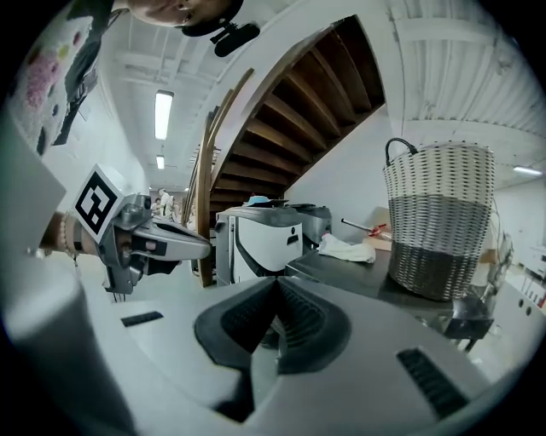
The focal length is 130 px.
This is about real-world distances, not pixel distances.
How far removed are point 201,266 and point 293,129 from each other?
6.432 ft

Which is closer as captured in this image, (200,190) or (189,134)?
(200,190)

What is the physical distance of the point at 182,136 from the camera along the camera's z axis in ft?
6.905

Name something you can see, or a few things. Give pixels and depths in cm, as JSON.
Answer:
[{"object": "white cloth", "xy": [346, 248], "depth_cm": 58.7}, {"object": "wooden staircase", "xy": [281, 111], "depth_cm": 97.0}]

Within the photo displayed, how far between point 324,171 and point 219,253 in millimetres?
1725

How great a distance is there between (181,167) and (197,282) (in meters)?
4.011

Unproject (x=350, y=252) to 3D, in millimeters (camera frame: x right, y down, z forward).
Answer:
(348, 182, 552)

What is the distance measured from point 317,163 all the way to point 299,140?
0.541 meters

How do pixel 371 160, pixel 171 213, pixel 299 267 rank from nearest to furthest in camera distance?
pixel 299 267, pixel 371 160, pixel 171 213

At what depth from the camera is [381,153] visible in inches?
49.97

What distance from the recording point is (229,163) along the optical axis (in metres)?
1.381

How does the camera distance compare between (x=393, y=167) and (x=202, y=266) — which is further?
(x=202, y=266)

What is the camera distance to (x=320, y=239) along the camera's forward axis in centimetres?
137.1

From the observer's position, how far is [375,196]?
54.33 inches

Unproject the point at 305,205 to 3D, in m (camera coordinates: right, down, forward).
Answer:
(0.330, -0.103, 1.459)

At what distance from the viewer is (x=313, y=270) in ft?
1.531

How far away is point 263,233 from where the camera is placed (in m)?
0.772

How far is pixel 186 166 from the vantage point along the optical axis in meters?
3.583
